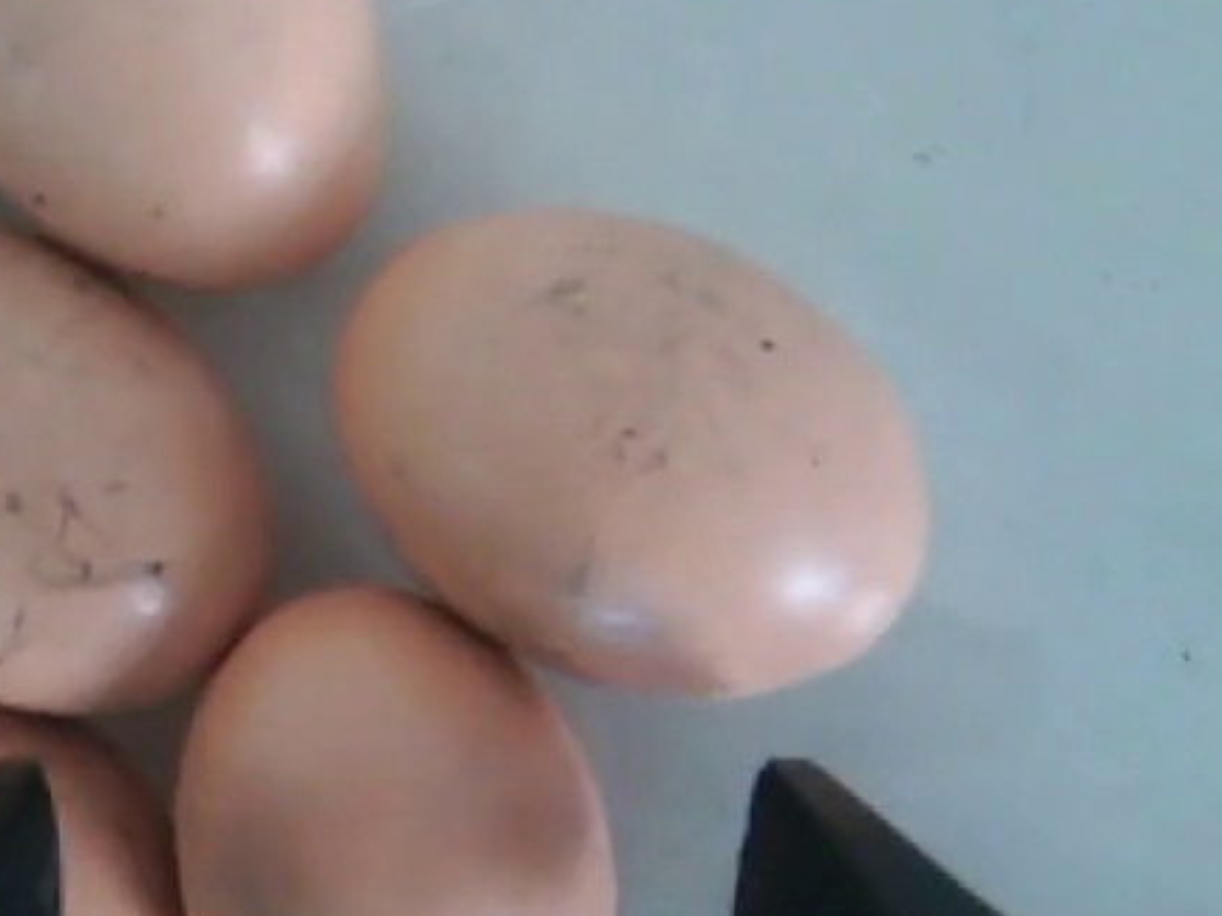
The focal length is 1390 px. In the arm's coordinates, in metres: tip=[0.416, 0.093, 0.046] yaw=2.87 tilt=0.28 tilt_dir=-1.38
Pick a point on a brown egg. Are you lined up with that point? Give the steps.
Brown egg: pixel (398, 872)
Where the gripper would land: (407, 847)
Error right in the image ≈ 0.000 m
Error up in the image ≈ -0.002 m
Image right, in the arm's axes = (cos(yaw), sin(yaw)) = (cos(2.87), sin(2.87)) = (-0.963, 0.268)
Image up, in the arm's axes = (-sin(yaw), cos(yaw)) = (-0.268, -0.963)
Move = error right × image right + error up × image up = 0.000 × (-0.963, 0.268) + (-0.002) × (-0.268, -0.963) = (0.001, 0.002) m
Target = tip + move = (0.416, 0.093) + (0.001, 0.002) = (0.417, 0.095) m
Length of the move = √(0.001² + 0.002²) = 0.002 m
Lined up (within 0.02 m)? 0.002 < 0.02, so yes
